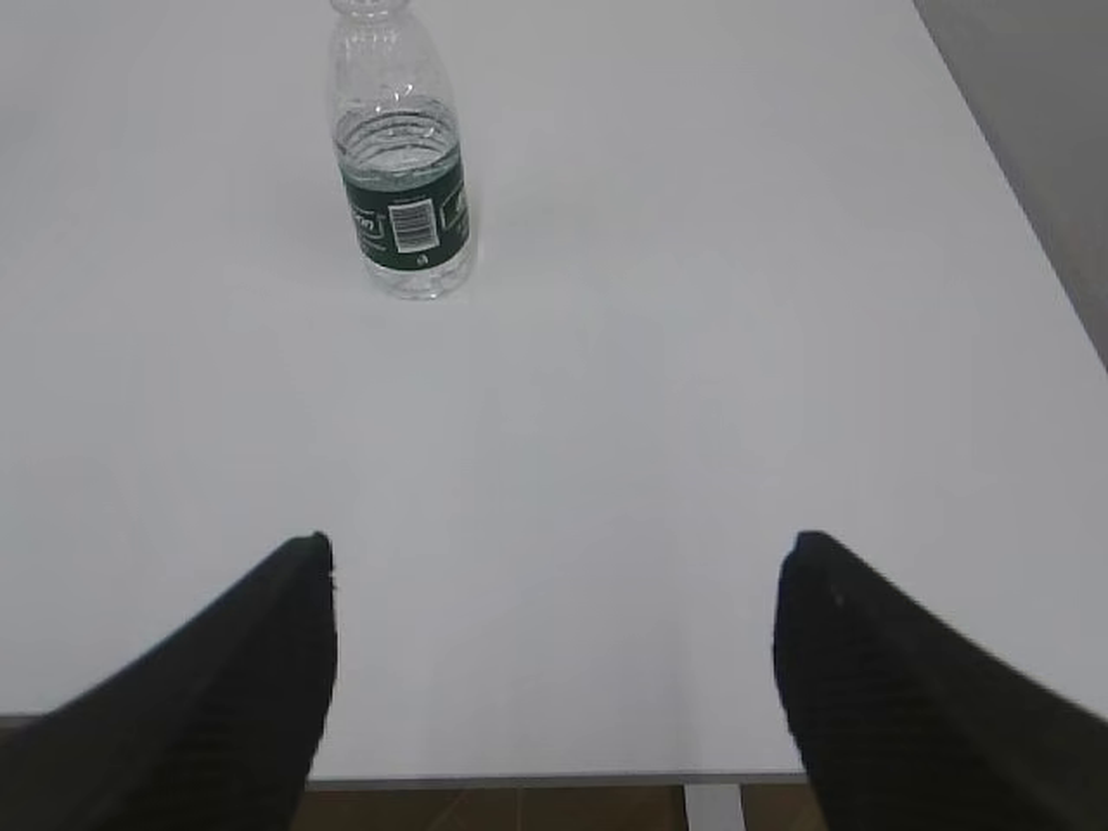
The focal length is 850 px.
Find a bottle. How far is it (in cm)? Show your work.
Position in the image: (402, 165)
Opposite edges: (334, 156), (459, 138)
Size in pixels = sqrt((459 - 334)^2 + (156 - 138)^2) = 126 px
Actual size ≈ 5.7 cm
Distance from the camera = focal length * actual size / size in pixels = 850 * 5.7 / 126 = 38.5 cm
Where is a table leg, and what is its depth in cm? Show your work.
Position in the image: (714, 805)
Opposite edges: (686, 806), (741, 806)
Size in pixels = 741 - 686 = 55 px
Actual size ≈ 1.9 cm
Distance from the camera = focal length * actual size / size in pixels = 850 * 1.9 / 55 = 29.4 cm
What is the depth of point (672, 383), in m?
0.419
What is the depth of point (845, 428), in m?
0.403
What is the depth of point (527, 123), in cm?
54.3
